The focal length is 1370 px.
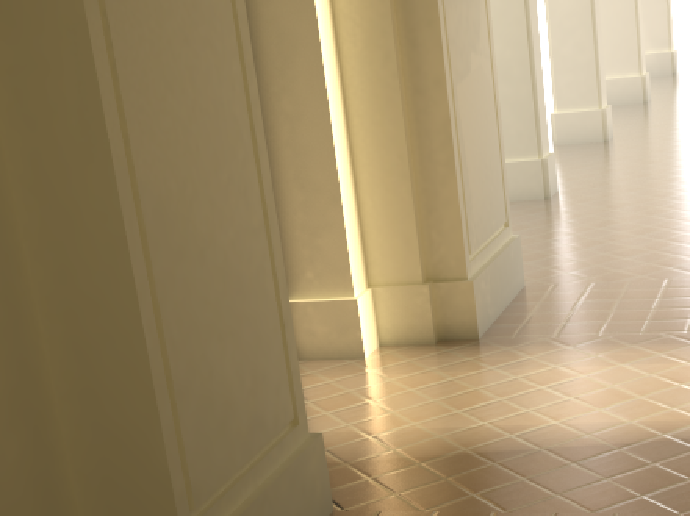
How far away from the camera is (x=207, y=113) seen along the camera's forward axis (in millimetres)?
5918

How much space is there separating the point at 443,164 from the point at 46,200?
455 centimetres

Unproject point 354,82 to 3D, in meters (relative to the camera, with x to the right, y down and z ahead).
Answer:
(0.07, -1.18, 9.43)

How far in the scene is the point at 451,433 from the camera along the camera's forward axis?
25.5 ft

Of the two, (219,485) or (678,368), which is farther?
(678,368)

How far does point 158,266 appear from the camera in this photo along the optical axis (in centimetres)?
544

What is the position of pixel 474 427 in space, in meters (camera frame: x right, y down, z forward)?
(0.75, 0.98, 7.81)

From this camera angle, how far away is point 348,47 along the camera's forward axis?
9.39m

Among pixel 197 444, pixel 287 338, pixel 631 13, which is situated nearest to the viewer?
pixel 197 444

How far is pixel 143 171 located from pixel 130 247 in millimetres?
323

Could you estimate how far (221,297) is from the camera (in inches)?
234

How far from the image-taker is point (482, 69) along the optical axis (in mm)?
10216

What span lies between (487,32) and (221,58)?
15.4 feet

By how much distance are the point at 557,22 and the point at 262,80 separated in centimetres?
944

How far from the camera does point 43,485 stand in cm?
539

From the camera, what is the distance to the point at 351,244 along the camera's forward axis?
9.46 m

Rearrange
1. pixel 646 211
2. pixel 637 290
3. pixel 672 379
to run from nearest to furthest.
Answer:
pixel 672 379 → pixel 637 290 → pixel 646 211

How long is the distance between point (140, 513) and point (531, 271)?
6.46 metres

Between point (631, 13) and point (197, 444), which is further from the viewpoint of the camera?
point (631, 13)

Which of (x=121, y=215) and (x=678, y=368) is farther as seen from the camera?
(x=678, y=368)

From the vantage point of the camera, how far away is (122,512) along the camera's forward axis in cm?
553

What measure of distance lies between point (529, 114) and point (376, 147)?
17.5ft

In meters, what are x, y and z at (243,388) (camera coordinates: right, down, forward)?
(-0.45, 0.58, 6.08)
